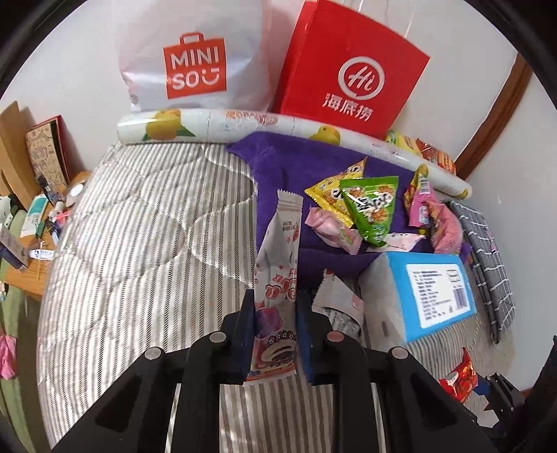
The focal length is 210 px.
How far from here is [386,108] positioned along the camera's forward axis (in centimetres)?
30.4

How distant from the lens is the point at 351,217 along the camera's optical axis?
24.5 centimetres

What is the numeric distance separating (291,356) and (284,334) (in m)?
0.02

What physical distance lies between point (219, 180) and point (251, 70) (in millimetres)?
173

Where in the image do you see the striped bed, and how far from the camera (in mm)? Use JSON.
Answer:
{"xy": [139, 226], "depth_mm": 200}

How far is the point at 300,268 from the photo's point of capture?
180 mm

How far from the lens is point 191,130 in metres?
0.26

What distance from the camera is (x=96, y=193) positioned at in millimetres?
205

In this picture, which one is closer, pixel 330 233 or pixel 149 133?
pixel 330 233

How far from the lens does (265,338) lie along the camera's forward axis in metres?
0.11

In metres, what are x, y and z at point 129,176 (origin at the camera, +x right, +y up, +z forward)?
(-0.196, 0.089, 0.232)

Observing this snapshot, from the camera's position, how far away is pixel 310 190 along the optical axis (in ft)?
0.88

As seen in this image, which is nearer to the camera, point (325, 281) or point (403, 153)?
point (325, 281)

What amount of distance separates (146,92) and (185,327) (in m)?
0.33

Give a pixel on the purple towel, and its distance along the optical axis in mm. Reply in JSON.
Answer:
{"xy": [279, 174], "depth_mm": 241}

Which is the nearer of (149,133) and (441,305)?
(441,305)

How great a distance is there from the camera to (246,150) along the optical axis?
28.3 centimetres

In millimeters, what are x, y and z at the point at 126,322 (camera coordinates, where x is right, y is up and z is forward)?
(-130, -70, 147)

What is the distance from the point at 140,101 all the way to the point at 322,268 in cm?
35.0
